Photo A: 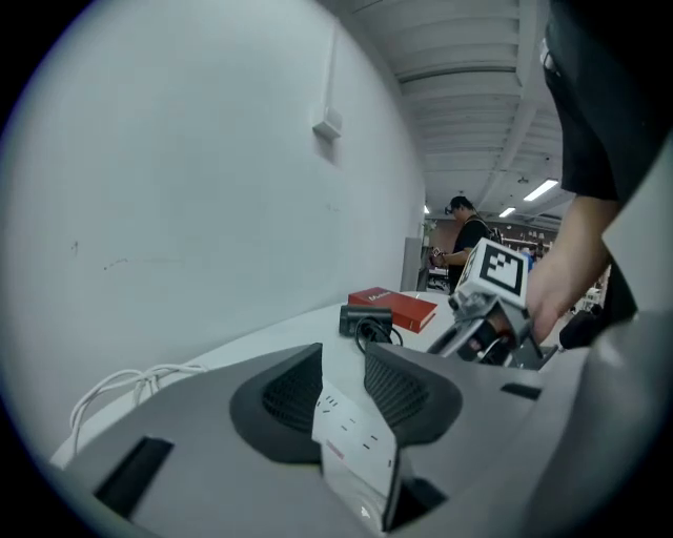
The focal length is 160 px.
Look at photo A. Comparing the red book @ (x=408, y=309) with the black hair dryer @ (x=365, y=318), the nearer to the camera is the black hair dryer.
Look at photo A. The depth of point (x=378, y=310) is 32.6 cm.
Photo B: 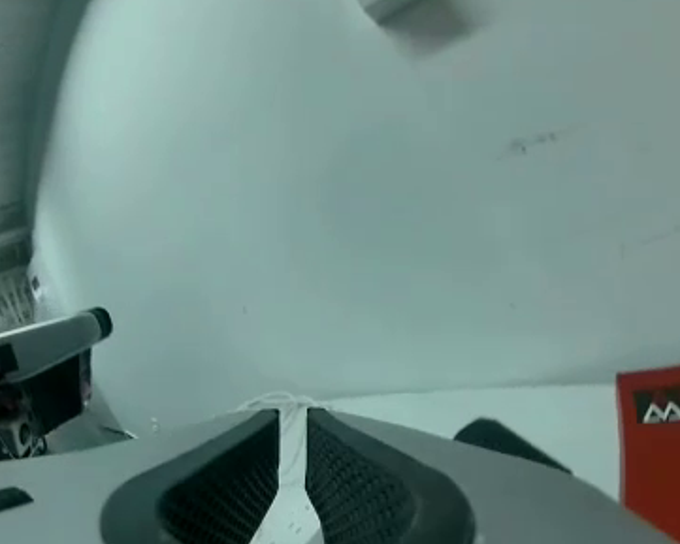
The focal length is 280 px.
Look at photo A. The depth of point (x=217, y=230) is 24.3 cm.
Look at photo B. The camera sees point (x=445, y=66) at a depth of 30.5 cm.
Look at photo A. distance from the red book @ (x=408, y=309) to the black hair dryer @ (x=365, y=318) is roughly 18.9 cm
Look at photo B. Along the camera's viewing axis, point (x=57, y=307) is 166.9 cm out.
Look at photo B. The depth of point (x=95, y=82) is 60.9 cm.
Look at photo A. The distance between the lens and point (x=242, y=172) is 25.6 cm.
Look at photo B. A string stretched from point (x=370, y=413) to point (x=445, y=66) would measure 52.3 cm.
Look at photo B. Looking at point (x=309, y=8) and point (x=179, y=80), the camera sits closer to point (x=309, y=8).
